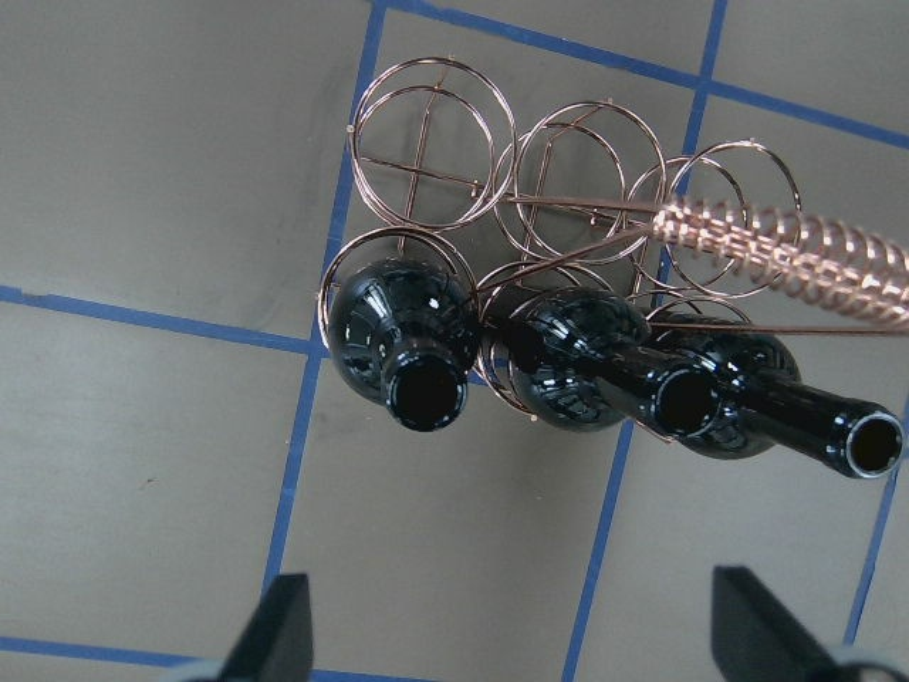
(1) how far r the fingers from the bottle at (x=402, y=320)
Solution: ~5.6in
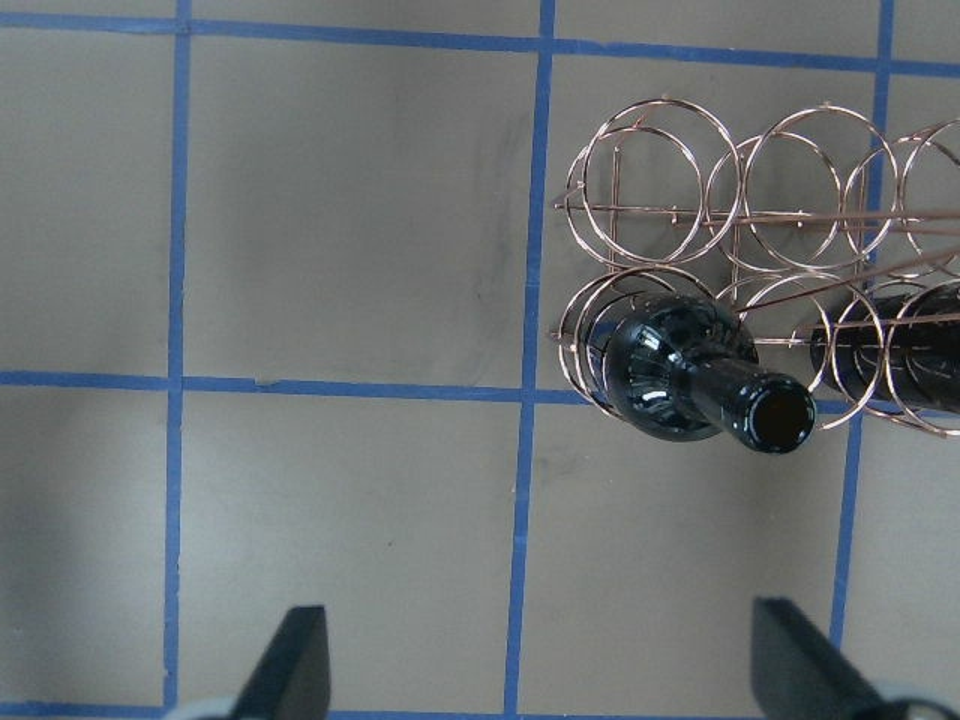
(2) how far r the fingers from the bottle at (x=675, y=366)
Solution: ~6.8in
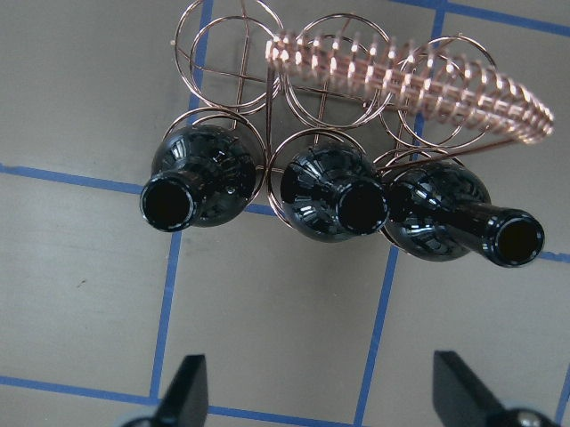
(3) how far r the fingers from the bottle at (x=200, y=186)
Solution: ~3.8in
